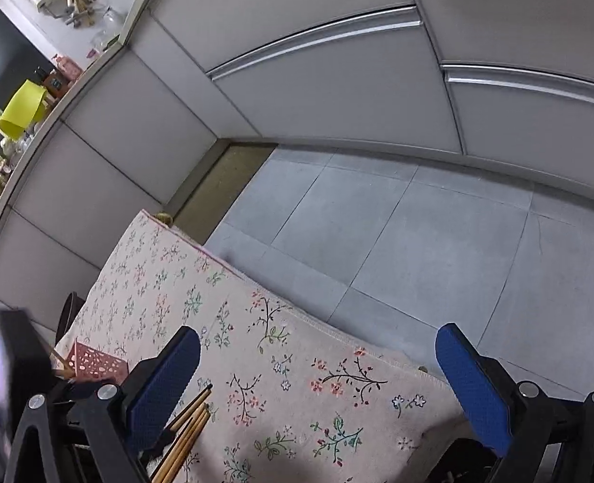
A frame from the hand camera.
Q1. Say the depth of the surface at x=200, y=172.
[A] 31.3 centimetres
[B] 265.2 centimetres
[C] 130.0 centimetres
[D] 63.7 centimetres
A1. [C]

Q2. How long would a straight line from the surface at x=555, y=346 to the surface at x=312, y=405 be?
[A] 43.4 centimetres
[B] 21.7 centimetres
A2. [A]

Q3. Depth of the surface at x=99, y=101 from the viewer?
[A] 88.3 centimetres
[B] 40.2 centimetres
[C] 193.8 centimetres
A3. [A]

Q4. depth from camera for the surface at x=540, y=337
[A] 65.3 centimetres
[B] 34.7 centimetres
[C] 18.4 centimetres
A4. [B]

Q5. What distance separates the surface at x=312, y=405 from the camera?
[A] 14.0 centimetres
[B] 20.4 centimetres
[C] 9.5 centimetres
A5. [B]

